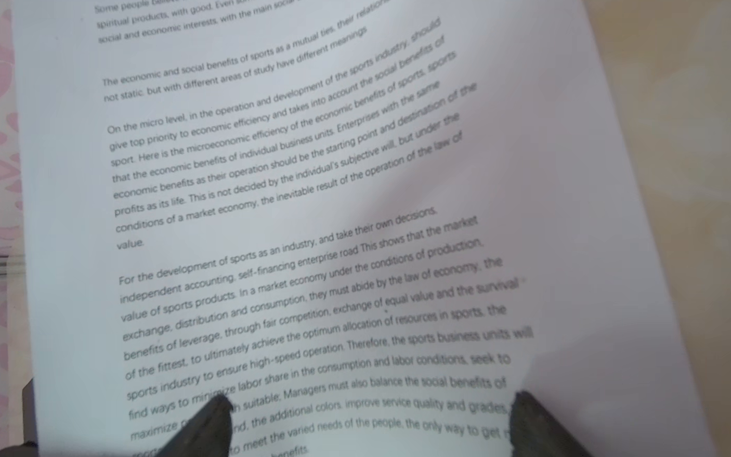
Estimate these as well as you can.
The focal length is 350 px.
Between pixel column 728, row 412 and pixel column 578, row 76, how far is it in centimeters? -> 7.7
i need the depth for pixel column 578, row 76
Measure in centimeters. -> 9.0
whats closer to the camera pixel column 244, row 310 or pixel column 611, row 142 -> pixel column 611, row 142
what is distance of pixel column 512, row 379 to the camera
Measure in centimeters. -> 9.9
